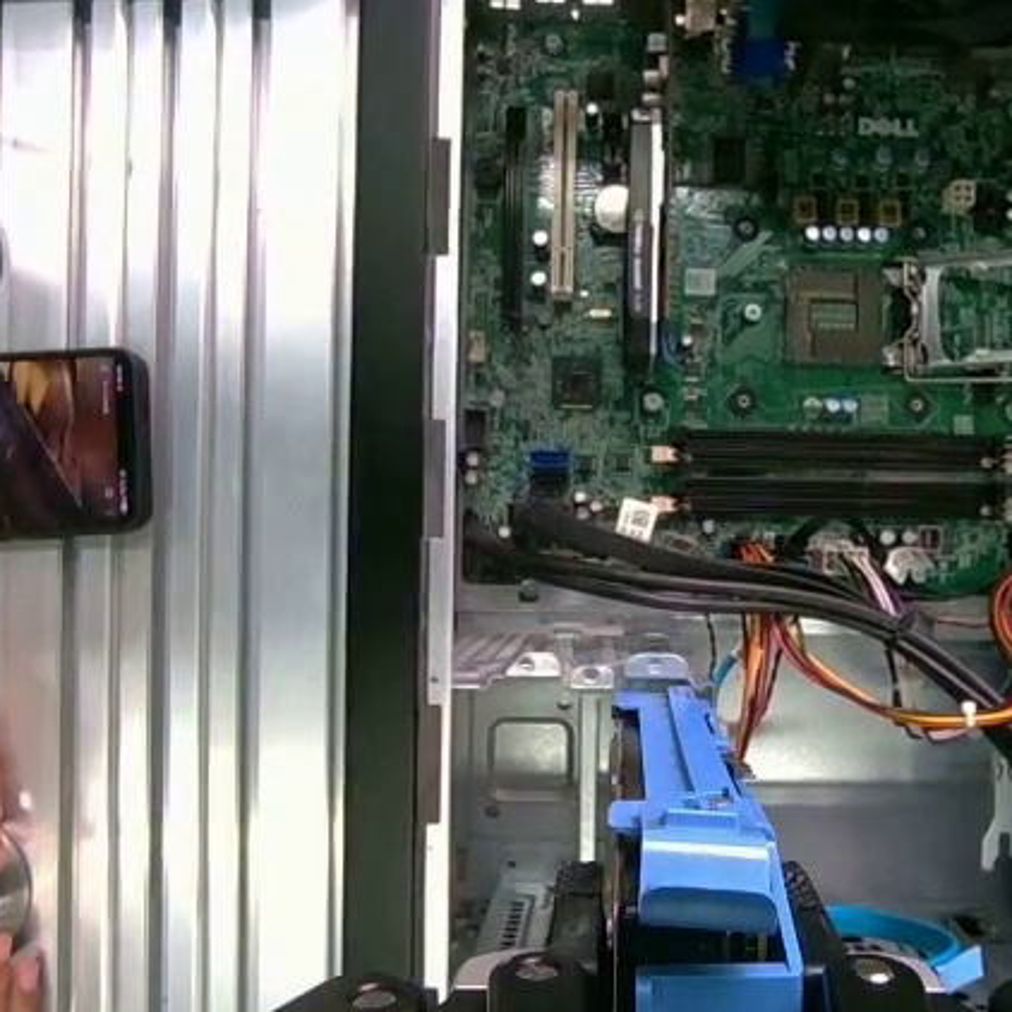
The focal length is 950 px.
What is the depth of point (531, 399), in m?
0.402
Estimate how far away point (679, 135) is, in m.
0.407
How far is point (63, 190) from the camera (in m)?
0.417
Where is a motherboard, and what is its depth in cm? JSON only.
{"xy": [703, 221], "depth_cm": 40.6}
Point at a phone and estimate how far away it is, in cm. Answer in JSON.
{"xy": [10, 444], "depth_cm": 40.3}
